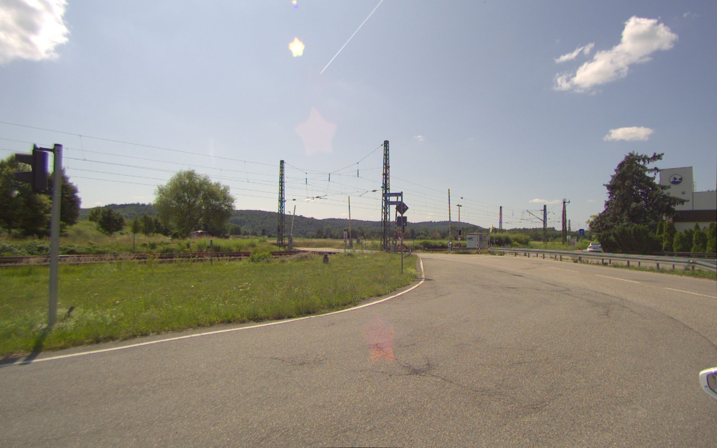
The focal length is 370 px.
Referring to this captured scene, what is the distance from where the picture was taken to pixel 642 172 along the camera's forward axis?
38.6 metres

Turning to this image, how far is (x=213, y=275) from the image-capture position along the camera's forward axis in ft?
49.9

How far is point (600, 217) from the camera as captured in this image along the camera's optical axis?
122 ft

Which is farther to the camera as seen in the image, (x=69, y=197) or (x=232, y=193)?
(x=232, y=193)

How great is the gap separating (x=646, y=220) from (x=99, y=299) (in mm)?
40181

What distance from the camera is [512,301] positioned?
8.56 metres

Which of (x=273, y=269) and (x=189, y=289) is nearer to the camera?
(x=189, y=289)

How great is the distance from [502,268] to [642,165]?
93.2ft

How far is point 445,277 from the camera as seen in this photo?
13635 millimetres

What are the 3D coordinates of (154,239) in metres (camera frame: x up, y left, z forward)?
(-1.22, 20.99, 37.25)

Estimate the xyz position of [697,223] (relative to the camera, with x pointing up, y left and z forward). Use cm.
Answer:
(32, -3132, 3423)

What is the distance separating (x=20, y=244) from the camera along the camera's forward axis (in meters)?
29.9

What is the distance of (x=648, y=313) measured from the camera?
749 cm

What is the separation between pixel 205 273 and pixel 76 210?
40214mm

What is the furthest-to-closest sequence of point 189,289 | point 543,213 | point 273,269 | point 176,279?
point 543,213
point 273,269
point 176,279
point 189,289

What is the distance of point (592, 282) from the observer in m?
13.1

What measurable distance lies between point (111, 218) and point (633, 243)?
83447mm

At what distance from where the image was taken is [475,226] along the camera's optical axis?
4241cm

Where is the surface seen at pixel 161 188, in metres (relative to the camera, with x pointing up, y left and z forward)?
(5.97, 32.19, 59.37)

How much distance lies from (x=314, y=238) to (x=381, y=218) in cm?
2913

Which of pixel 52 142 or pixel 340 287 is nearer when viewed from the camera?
pixel 52 142

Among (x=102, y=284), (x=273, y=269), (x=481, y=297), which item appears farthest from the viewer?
(x=273, y=269)

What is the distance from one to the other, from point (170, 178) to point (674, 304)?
64.7m
